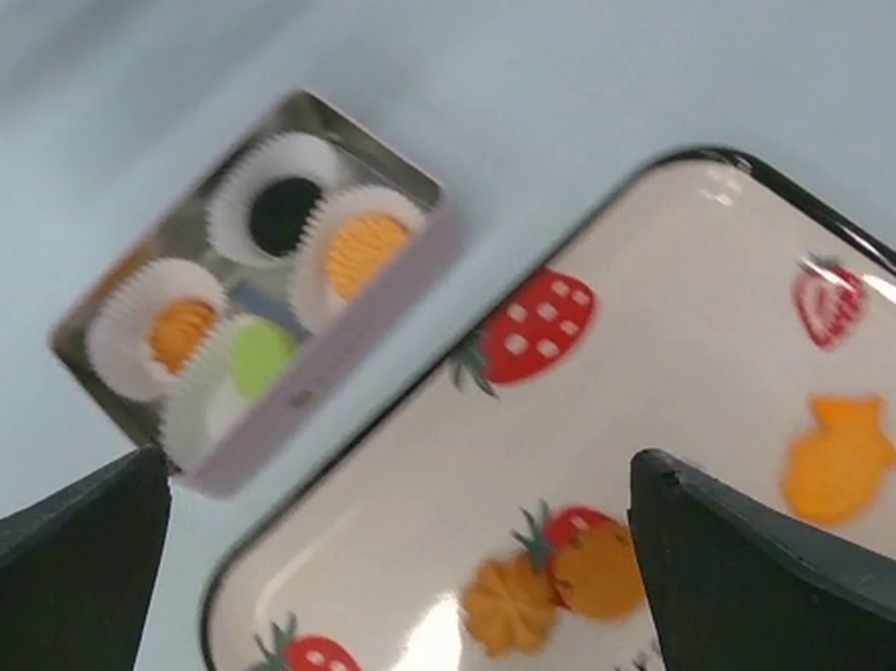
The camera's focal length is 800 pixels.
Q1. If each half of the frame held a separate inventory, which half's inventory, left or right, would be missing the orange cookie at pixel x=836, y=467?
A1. left

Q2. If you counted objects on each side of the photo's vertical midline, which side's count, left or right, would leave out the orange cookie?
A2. left

